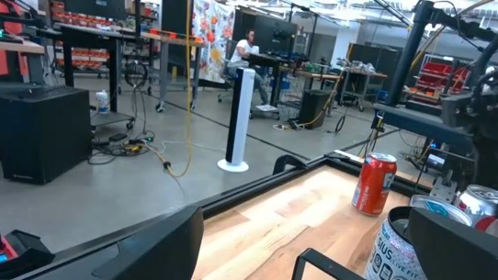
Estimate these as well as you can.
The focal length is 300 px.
Tell me if the can at [379, 169] would slide into a 9 cm opening without touching the sides.
[A] No [B] Yes
[B]
How far does the camera sit from the can at [379, 169]?
[A] 58.4 cm [B] 82.4 cm
[A]
Length of the can at [379, 169] (longest side)?
[A] 6.5 cm [B] 12.7 cm [C] 3.3 cm [D] 1.7 cm
[B]
